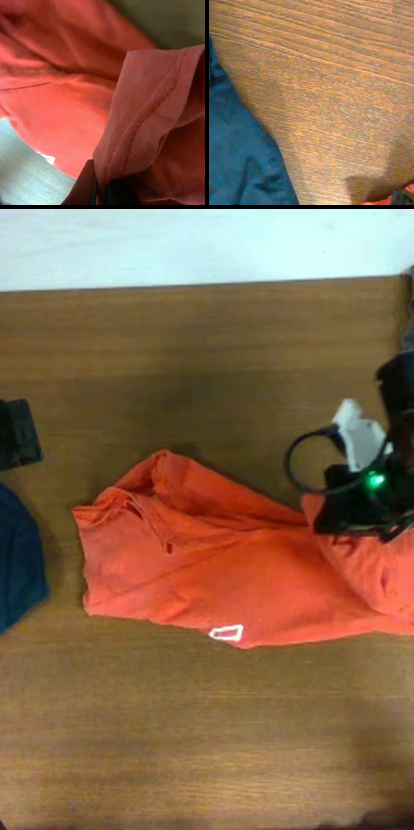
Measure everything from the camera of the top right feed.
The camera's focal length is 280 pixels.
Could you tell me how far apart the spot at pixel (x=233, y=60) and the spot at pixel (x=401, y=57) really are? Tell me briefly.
Roughly 5.4 inches in a straight line.

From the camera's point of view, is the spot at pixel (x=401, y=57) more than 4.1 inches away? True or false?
true

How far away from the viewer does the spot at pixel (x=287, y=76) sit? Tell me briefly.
Close to 8.9 inches.

